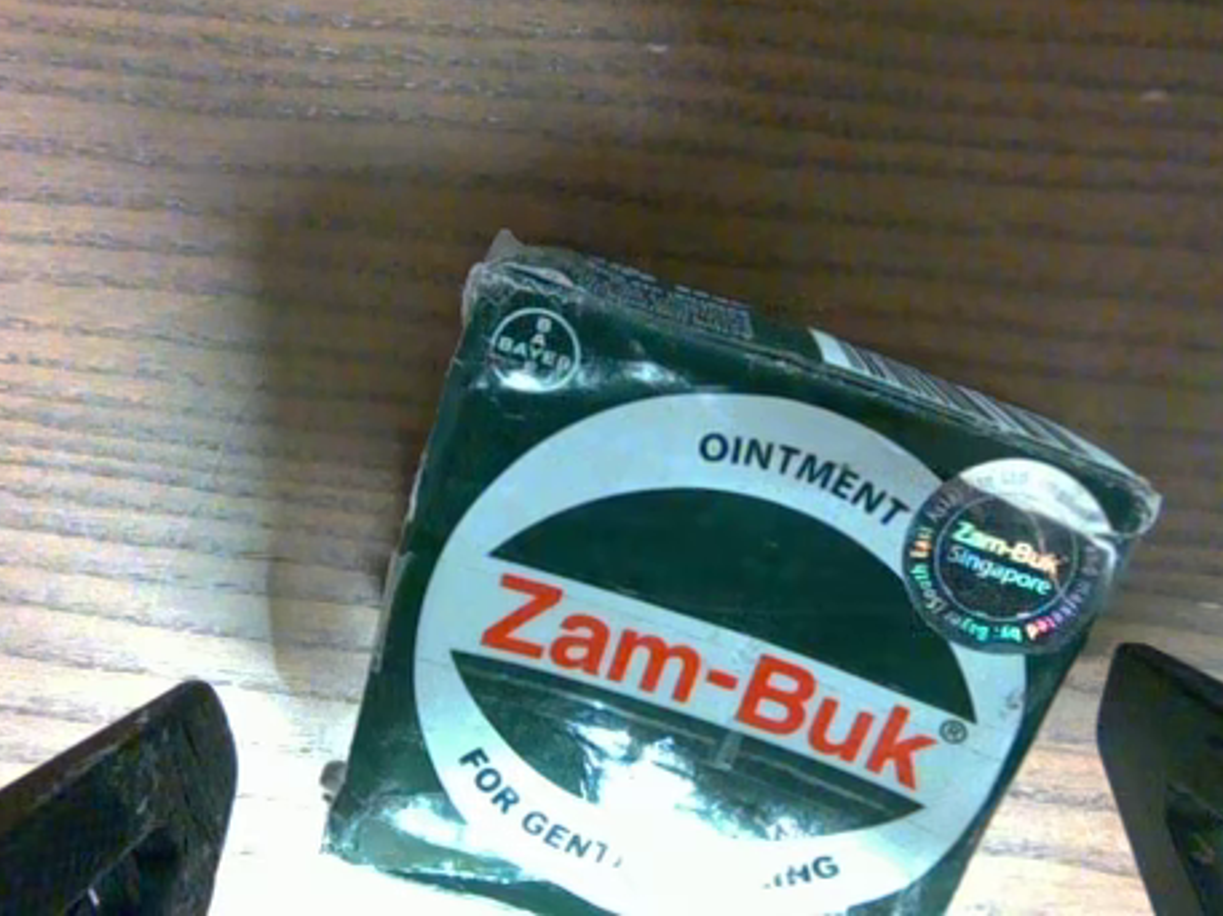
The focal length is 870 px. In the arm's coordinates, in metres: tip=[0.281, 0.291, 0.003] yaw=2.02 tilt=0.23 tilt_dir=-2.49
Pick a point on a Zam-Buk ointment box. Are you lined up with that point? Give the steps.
Zam-Buk ointment box: at (731, 620)
Where the gripper would land: (643, 749)
Error right in the picture: about 0.010 m
Error up in the picture: about 0.018 m
Picture right, in the arm's axes = (cos(yaw), sin(yaw)) = (cos(2.02), sin(2.02)) = (-0.434, 0.901)
Picture up, in the arm's axes = (-sin(yaw), cos(yaw)) = (-0.901, -0.434)
Move = error right * picture right + error up * picture up = 0.010 * (-0.434, 0.901) + 0.018 * (-0.901, -0.434) = (-0.021, 0.001) m
Goal = tip + move = (0.281, 0.291) + (-0.021, 0.001) = (0.260, 0.292) m
Length of the move = sqrt((-0.021)^2 + 0.001^2) = 0.021 m
Lined up (within 0.02 m)? 0.021 >= 0.02, so no
